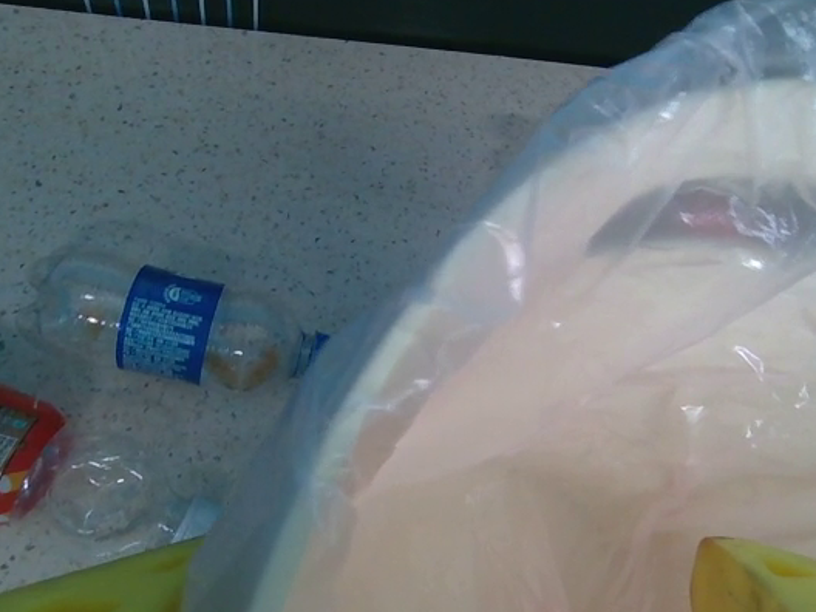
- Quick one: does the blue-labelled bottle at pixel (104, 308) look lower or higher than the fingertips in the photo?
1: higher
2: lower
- 1
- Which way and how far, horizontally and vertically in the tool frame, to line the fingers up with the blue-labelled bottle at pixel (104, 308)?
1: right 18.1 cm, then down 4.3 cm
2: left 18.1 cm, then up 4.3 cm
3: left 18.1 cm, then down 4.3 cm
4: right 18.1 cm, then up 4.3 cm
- 3
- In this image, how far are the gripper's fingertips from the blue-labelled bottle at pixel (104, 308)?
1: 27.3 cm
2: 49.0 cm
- 1
